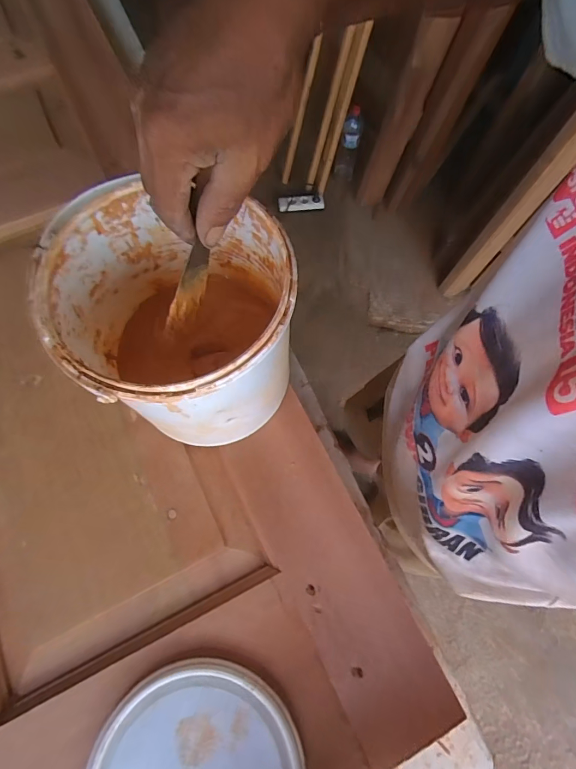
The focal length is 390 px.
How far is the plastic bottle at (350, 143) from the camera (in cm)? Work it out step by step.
Endpoints: (358, 105), (341, 179)
True span ~ 31.8 cm
Apparent span = sqrt((358 - 341)**2 + (179 - 105)**2) = 76 px
Depth = focal length * true span / apparent span = 390 * 31.8 / 76 = 163.2 cm
